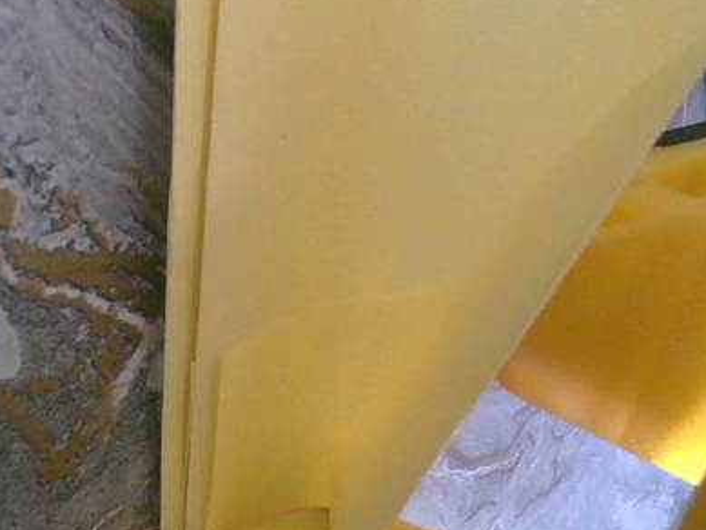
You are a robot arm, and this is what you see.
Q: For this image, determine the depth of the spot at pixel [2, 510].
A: About 5.9 cm
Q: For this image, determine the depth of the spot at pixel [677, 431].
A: About 8.0 cm
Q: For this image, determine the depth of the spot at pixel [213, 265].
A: About 7.2 cm
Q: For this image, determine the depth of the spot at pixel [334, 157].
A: About 7.4 cm
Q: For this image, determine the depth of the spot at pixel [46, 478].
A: About 6.3 cm
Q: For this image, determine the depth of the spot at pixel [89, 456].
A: About 6.7 cm
